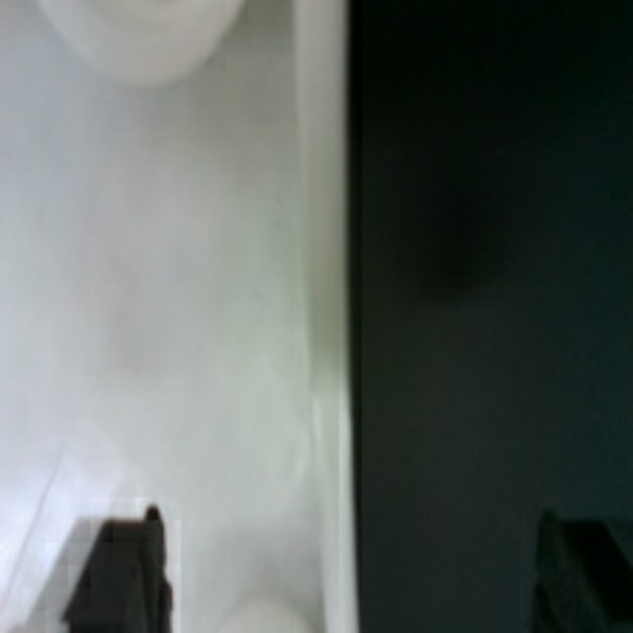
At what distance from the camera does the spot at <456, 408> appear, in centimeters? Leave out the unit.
11
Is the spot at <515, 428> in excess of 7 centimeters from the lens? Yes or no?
Yes.
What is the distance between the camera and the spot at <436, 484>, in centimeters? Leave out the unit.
12
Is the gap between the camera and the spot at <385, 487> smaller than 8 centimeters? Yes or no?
No.
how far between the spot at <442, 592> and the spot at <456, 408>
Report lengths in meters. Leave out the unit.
0.03
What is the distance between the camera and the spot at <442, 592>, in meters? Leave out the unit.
0.12
